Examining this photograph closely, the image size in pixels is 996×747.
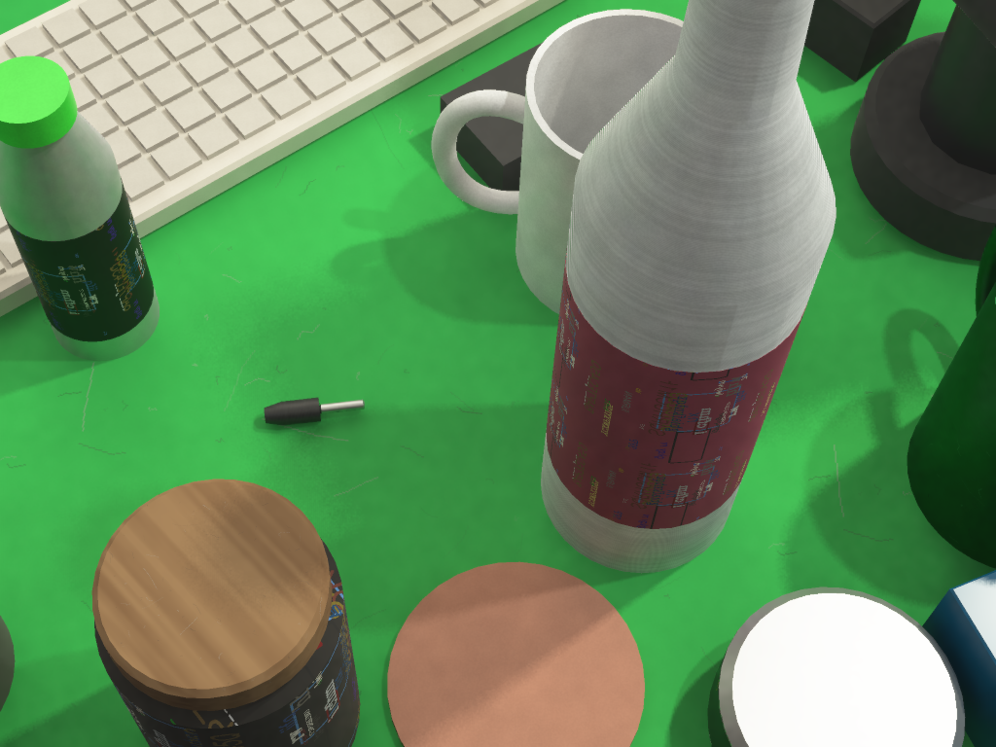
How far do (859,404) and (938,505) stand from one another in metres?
0.058

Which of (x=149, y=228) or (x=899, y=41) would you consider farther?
(x=899, y=41)

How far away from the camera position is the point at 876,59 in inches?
27.74

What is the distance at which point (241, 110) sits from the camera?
2.181 feet

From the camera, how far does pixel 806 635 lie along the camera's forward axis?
527 millimetres

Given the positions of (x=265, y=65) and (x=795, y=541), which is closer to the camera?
(x=795, y=541)

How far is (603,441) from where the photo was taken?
499 mm

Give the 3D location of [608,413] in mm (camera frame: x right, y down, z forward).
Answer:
(36, 13, 483)

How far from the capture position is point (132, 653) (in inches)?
16.73

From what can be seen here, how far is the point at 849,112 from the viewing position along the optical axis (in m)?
0.696

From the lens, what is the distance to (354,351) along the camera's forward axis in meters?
0.622

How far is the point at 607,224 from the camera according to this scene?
418 millimetres

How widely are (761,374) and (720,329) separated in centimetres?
4.2

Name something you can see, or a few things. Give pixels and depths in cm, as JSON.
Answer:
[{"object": "jar", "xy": [226, 622], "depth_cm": 43.0}, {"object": "bottle", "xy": [71, 216], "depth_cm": 53.5}]

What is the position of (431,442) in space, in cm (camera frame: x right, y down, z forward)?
(-2.7, 2.7, 60.2)

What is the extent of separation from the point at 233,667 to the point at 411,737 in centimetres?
12.9

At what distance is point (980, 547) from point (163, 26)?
422 mm

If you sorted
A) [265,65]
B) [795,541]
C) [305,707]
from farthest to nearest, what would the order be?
[265,65], [795,541], [305,707]
